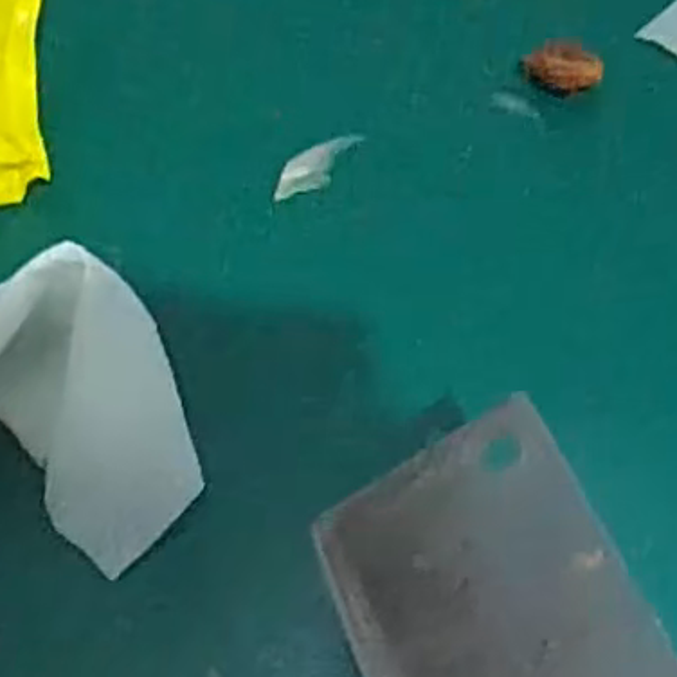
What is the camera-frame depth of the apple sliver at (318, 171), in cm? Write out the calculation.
Edge pixels: (278, 179), (364, 138)
True size across the view: about 3.8 cm
Size in the image = sqrt((364 - 278)^2 + (179 - 138)^2) = 95 px
Focal length: about 1040 px
Depth = focal length * true size / size in the image = 1040 * 3.8 / 95 = 41.6 cm
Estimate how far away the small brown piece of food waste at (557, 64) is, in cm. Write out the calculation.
Edge pixels: (521, 67), (604, 67)
True size across the view: about 3.4 cm
Size in the image = 604 - 521 = 83 px
Depth = focal length * true size / size in the image = 1040 * 3.4 / 83 = 42.6 cm
